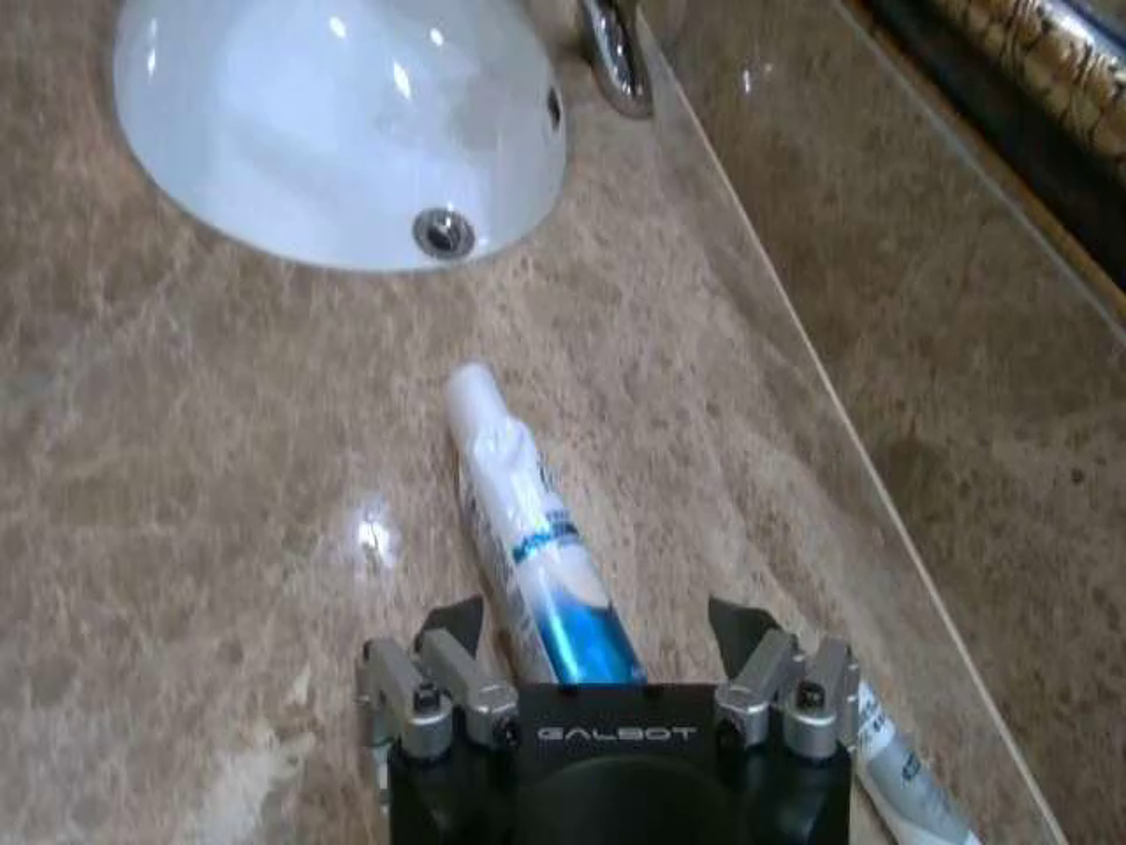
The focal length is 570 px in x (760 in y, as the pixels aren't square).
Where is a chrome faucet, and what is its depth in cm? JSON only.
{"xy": [607, 53], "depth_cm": 49.5}
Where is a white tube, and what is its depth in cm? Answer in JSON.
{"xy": [526, 527], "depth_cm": 22.6}
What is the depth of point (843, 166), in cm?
36.5
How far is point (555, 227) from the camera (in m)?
0.387
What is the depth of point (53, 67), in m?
0.339
